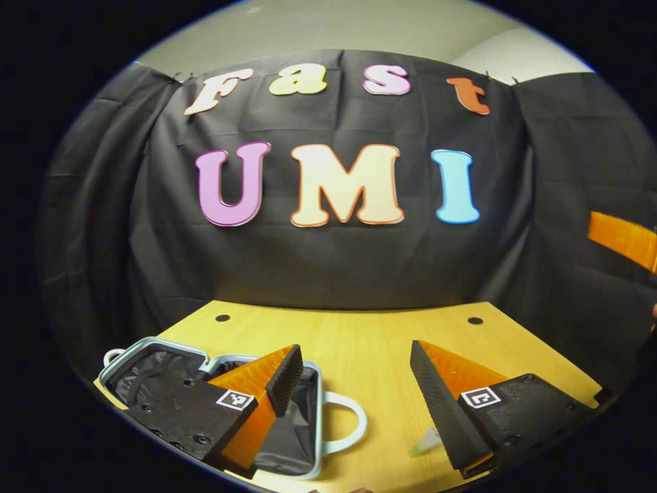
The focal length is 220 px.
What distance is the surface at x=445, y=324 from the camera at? around 0.558 meters
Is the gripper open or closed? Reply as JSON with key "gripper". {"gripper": "open"}
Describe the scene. A fisheye view shows a light wooden table in front of a black cloth backdrop decorated with colourful letters. An open case with a light blue rim and a black lining lies on the left of the table. Two black and orange gripper fingers reach in from the bottom.
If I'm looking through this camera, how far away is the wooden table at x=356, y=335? around 0.553 meters
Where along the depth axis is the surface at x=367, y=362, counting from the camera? around 0.434 meters
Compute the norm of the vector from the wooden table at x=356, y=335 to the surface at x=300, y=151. around 0.670 meters
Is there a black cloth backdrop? Yes, a black cloth hangs behind the table.
